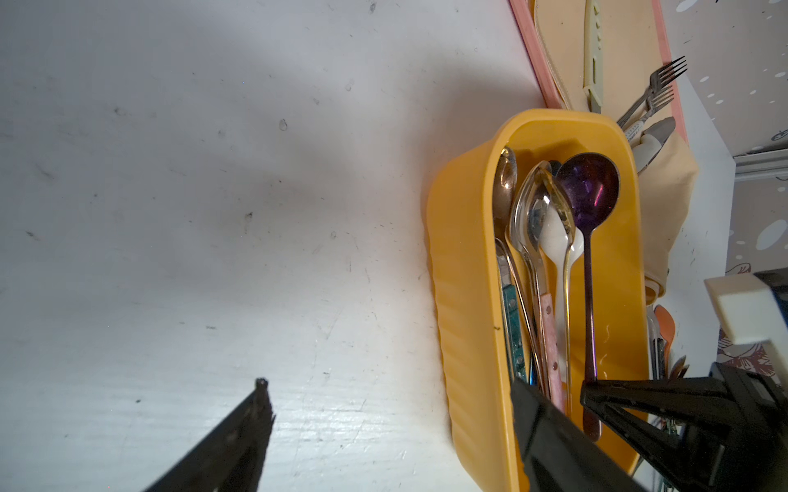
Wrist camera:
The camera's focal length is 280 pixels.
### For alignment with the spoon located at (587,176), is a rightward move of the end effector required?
Yes.

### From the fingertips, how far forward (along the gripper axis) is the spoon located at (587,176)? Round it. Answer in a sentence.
Looking down the gripper's axis, the fingertips are behind the spoon located at (587,176) by 12 centimeters.

